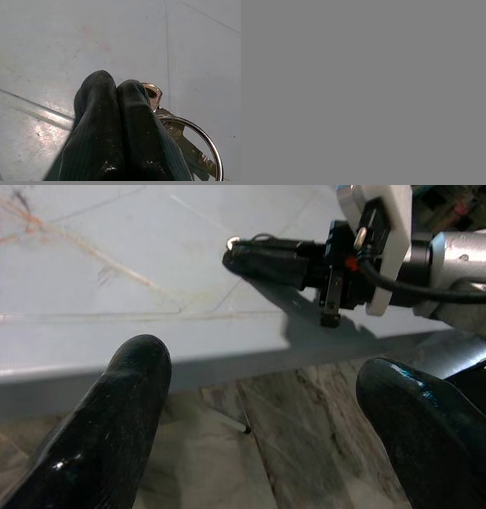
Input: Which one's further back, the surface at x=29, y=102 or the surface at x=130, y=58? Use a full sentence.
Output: Between the surface at x=29, y=102 and the surface at x=130, y=58, the greater distance from the camera belongs to the surface at x=130, y=58.
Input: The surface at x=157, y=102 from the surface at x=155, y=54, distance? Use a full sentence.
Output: The 3D distance between the surface at x=157, y=102 and the surface at x=155, y=54 comes to 3.4 centimetres.
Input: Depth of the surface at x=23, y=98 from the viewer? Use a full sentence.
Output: Relative to the camera, the surface at x=23, y=98 sits at a depth of 9.5 centimetres.
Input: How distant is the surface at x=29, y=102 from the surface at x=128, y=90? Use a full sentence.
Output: A straight line from the surface at x=128, y=90 to the surface at x=29, y=102 would be 4.2 centimetres long.
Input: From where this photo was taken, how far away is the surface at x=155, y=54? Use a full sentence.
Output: In camera coordinates, the surface at x=155, y=54 has a depth of 14.1 centimetres.
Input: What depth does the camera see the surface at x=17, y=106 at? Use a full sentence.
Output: From the viewpoint of this photo, the surface at x=17, y=106 is 9.3 centimetres away.
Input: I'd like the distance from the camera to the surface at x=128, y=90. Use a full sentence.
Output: The estimated depth of the surface at x=128, y=90 from the camera is 8.9 centimetres.
